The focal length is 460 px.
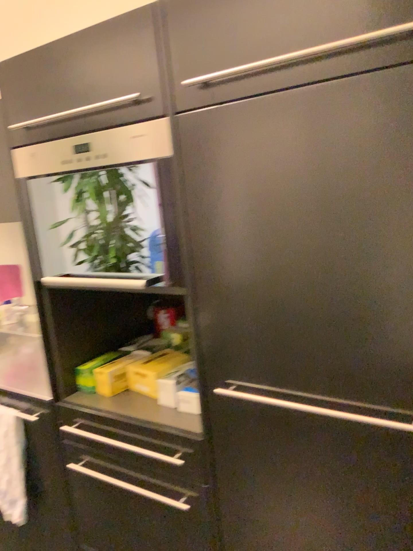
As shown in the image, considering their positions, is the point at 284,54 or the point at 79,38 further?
the point at 79,38

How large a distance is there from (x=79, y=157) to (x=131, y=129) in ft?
0.67

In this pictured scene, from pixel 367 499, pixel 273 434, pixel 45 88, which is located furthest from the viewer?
pixel 45 88

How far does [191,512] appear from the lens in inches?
48.0

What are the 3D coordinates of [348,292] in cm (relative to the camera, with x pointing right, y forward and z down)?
(26, 84, 4)

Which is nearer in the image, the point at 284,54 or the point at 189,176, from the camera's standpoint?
the point at 284,54

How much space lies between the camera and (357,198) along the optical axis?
80cm

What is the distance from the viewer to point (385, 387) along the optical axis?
2.79 feet

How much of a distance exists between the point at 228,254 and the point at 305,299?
0.19 meters

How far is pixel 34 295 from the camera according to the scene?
225 cm

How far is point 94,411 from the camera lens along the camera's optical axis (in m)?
1.38

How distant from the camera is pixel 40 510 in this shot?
165 cm

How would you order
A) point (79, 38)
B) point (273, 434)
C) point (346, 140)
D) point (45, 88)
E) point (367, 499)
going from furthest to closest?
point (45, 88)
point (79, 38)
point (273, 434)
point (367, 499)
point (346, 140)

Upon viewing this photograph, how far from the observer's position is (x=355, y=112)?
78 cm

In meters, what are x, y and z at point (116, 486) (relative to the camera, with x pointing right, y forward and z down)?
(-0.27, 1.37, 0.65)

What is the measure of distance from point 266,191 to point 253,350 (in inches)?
13.6

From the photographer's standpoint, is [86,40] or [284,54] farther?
[86,40]

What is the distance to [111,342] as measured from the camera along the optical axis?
62.1 inches

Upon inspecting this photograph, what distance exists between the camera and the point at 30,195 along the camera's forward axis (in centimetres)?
134

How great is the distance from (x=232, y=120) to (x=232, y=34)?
157mm

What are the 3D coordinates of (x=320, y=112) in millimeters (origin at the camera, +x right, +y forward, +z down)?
(204, 810, -279)

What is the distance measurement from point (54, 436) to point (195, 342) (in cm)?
79

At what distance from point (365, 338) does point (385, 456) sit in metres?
0.24
